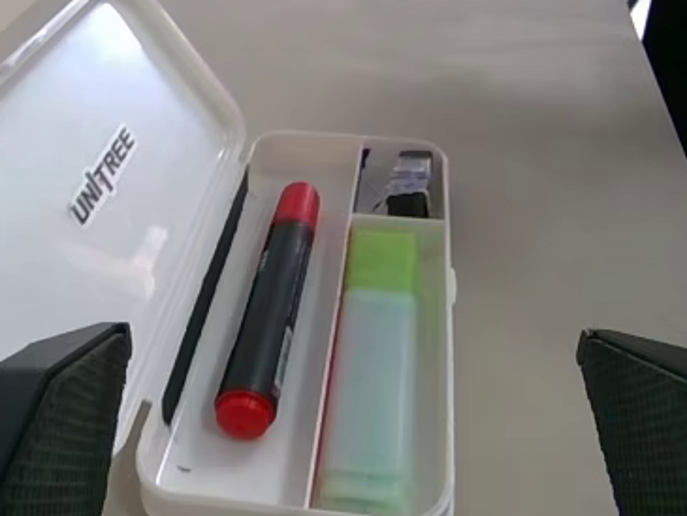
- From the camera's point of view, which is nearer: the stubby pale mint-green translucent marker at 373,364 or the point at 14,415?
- the point at 14,415
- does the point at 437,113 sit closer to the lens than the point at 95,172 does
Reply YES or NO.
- NO
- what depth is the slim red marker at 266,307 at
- 0.24 metres
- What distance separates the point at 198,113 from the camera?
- 0.31 metres
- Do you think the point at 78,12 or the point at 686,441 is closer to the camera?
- the point at 686,441
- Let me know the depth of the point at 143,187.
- 0.26 metres
